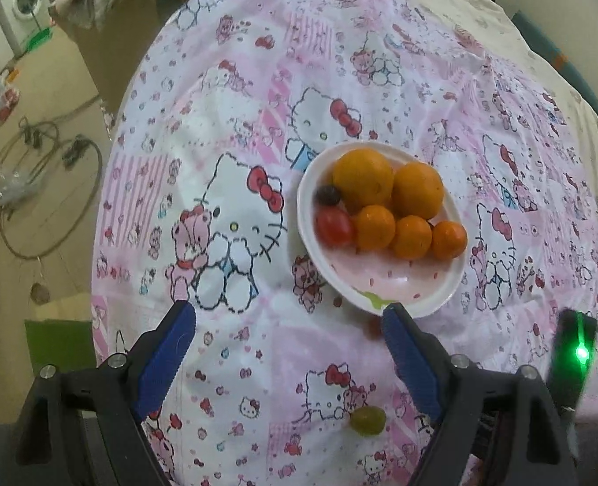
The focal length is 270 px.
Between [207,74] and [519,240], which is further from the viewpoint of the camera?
[519,240]

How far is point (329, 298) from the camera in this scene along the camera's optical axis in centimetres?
24.2

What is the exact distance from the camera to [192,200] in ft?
0.734

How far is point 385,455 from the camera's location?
0.614ft

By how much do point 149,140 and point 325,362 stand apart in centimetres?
29.1

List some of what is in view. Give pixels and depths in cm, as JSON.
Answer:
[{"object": "green grape", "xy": [368, 420], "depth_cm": 19.0}]

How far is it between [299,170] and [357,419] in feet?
0.792

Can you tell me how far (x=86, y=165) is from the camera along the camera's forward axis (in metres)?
0.713

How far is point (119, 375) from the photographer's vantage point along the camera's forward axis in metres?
0.060

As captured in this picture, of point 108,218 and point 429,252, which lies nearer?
point 108,218

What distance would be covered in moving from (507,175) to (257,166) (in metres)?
0.405

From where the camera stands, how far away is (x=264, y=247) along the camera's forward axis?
23.2 cm

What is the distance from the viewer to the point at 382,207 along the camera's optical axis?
0.247m

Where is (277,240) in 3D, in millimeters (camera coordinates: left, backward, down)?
(19, -235, -2)

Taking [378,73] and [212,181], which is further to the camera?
[378,73]

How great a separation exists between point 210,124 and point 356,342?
25.3 centimetres

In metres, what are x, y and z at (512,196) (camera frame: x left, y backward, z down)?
(-0.348, -0.336, -0.071)

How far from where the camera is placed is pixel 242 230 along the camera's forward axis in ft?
0.738
